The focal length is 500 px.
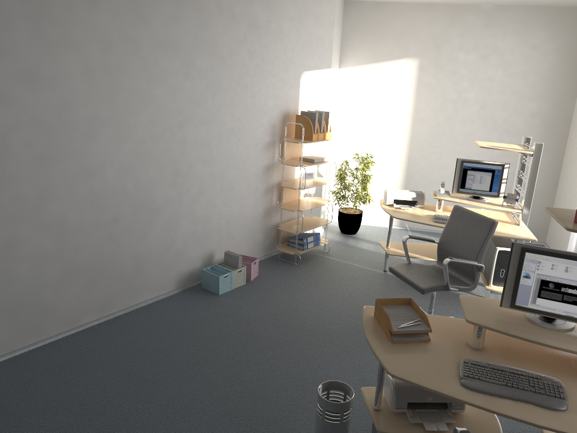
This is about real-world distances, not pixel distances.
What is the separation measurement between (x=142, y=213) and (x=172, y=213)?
13.1 inches

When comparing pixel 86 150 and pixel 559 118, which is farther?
pixel 559 118

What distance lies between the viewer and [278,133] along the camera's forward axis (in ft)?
18.0

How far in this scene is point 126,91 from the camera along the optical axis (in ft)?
12.9

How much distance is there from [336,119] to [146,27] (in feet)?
11.4

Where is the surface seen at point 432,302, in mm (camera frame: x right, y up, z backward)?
(1232, -736, -4278)

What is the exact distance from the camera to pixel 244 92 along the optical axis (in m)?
4.95

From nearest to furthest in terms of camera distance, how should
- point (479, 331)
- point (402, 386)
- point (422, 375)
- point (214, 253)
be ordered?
point (422, 375), point (479, 331), point (402, 386), point (214, 253)

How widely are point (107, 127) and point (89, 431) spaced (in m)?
2.18

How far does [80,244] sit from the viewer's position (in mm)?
3914

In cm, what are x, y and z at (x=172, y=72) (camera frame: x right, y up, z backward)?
(-98, 122, -424)

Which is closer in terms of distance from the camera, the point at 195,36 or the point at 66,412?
the point at 66,412

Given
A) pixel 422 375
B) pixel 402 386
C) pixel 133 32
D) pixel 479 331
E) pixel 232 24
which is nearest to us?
pixel 422 375

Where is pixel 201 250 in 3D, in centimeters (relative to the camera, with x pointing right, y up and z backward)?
(-87, -33, -497)

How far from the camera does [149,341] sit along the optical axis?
3.95 m

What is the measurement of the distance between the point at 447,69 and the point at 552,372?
483 centimetres

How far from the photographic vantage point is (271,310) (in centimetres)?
455

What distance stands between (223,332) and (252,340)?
27cm

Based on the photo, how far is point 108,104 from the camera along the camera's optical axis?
12.6ft

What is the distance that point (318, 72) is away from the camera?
19.1ft

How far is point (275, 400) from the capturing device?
3.34m

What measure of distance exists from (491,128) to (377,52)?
5.86 feet

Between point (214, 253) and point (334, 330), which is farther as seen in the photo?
point (214, 253)
